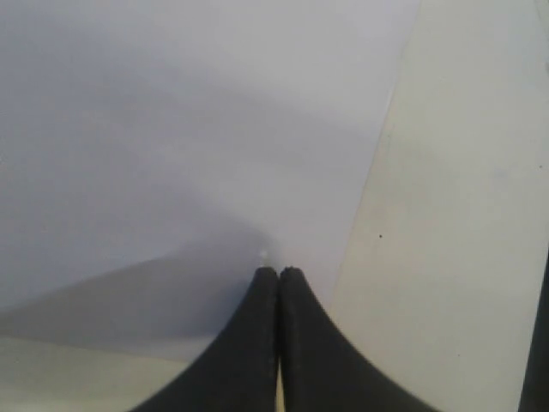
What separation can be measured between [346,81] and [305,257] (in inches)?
2.28

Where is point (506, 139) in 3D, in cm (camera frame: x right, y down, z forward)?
(9.1, -1.9, 16.7)

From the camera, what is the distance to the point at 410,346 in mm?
148

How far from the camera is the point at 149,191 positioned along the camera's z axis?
11.1cm

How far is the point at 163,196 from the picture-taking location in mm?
113

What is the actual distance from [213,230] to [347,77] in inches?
2.57

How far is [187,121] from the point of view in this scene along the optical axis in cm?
11.5

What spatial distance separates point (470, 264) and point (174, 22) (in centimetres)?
13.2

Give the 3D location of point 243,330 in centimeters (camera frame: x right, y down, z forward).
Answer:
(-0.6, 2.8, 8.4)

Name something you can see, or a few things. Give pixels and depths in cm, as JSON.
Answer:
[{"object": "white paper", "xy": [171, 130], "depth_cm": 11.3}, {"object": "cream tabletop", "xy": [455, 215], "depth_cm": 15.7}]

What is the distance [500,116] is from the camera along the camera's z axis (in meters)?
0.166

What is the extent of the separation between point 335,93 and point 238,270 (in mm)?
63

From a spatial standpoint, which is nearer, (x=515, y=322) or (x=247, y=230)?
(x=247, y=230)

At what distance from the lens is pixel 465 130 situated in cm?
15.8

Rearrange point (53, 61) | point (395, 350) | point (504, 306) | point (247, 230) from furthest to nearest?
point (504, 306)
point (395, 350)
point (247, 230)
point (53, 61)

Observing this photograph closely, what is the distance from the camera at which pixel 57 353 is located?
103 millimetres

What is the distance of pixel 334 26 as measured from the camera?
13.4 cm

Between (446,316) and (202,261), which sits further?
(446,316)
